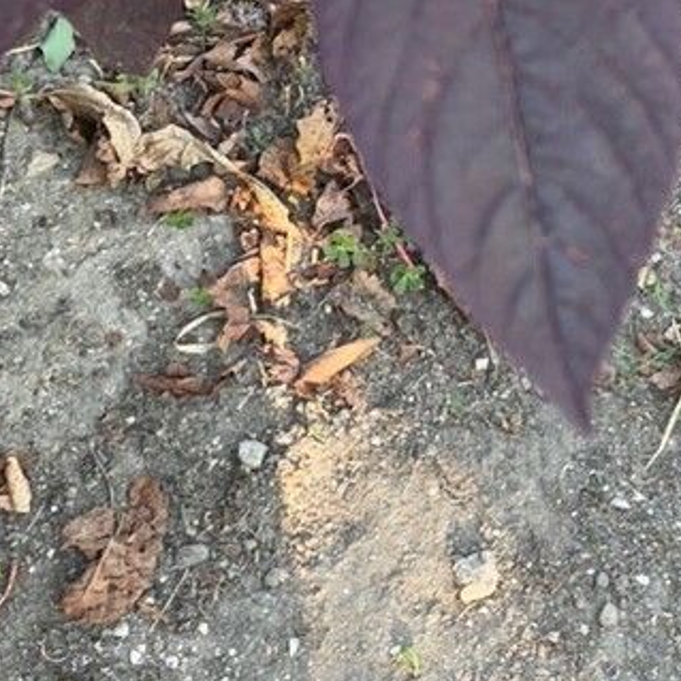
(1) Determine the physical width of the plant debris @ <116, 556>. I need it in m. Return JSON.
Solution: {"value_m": 0.036}
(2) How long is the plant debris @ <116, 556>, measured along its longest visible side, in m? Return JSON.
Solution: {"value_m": 0.057}
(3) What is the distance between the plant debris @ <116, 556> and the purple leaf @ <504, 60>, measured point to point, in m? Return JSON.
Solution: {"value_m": 0.437}
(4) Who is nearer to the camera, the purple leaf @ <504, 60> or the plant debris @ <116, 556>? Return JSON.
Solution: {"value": "purple leaf"}
